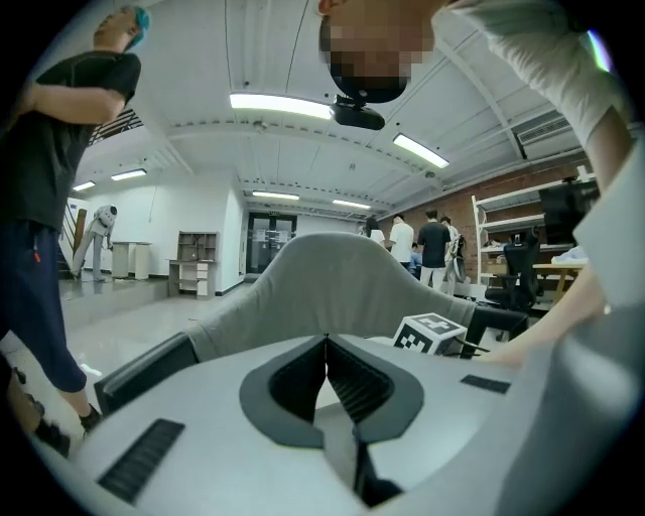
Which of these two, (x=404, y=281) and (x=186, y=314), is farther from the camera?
(x=186, y=314)

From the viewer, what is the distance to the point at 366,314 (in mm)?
331

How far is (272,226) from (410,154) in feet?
13.061

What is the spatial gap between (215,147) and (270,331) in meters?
3.516

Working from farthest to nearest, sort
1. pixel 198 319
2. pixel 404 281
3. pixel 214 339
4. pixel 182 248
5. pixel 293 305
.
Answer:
pixel 182 248 > pixel 198 319 > pixel 404 281 > pixel 293 305 > pixel 214 339

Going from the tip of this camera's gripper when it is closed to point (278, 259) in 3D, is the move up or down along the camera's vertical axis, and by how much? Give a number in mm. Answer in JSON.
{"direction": "up", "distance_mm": 52}

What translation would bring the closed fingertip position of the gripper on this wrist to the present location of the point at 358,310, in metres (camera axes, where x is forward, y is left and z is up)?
(0.223, -0.076, -0.066)

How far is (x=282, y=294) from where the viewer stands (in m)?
0.286

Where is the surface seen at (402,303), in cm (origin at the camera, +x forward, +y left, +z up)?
(32.0, -18.8, -10.4)

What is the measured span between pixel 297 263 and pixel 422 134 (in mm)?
3016

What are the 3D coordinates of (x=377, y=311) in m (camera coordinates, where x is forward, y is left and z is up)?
(0.331, -0.130, -0.124)

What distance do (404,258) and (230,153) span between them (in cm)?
383.9

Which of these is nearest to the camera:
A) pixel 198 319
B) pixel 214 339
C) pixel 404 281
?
pixel 214 339

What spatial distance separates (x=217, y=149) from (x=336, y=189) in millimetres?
3104

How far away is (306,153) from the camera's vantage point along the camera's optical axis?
2.609 metres

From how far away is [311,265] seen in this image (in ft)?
1.106

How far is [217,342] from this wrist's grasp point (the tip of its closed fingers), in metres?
0.156

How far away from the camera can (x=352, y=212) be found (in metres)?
4.592

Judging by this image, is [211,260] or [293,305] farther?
[211,260]

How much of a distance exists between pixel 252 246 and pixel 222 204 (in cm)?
170.7

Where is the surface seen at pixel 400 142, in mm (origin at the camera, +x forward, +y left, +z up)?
(1698, -1124, 1664)

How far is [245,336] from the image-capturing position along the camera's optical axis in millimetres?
208

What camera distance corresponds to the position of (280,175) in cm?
340.2

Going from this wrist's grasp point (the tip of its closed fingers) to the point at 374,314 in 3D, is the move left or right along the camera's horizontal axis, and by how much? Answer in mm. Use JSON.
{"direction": "right", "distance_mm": 115}

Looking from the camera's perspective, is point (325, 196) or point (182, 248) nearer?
point (182, 248)

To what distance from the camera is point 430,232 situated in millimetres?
1864

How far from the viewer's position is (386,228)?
474.6 centimetres
